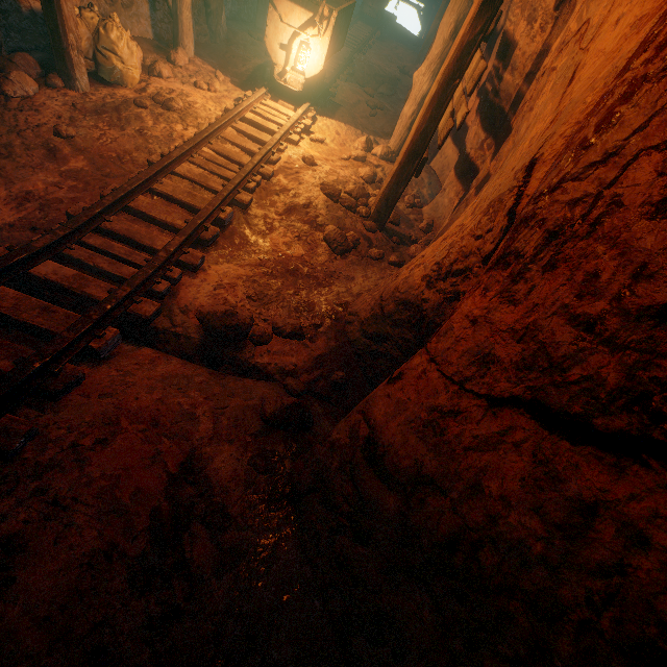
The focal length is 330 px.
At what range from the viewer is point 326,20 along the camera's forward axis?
4.91 meters

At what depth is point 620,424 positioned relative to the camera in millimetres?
900

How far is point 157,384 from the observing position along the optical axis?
7.42ft

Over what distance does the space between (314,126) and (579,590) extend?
691 centimetres

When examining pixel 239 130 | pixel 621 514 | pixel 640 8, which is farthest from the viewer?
pixel 239 130

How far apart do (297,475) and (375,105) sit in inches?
321

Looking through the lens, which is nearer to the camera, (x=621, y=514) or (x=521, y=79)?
(x=621, y=514)

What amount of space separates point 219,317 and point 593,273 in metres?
2.41

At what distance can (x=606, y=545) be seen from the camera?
85 centimetres

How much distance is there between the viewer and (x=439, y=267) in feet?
7.74

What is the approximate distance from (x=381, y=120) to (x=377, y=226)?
176 inches

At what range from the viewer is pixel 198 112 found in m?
4.72

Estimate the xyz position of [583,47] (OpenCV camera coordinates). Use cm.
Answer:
(157, -180, 210)

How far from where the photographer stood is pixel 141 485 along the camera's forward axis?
1.70 meters

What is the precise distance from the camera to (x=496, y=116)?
3.88m

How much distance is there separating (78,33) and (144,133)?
49.4 inches

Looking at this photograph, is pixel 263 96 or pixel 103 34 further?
pixel 263 96

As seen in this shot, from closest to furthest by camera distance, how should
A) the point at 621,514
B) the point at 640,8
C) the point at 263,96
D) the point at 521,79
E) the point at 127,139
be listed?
the point at 621,514
the point at 640,8
the point at 521,79
the point at 127,139
the point at 263,96

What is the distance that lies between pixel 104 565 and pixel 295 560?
2.72 ft

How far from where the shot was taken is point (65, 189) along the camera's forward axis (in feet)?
10.6

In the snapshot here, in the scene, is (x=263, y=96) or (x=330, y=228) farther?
(x=263, y=96)

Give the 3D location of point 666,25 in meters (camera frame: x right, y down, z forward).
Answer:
(1.17, -1.08, 1.17)

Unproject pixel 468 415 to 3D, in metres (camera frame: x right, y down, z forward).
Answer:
(0.54, 0.33, 1.34)
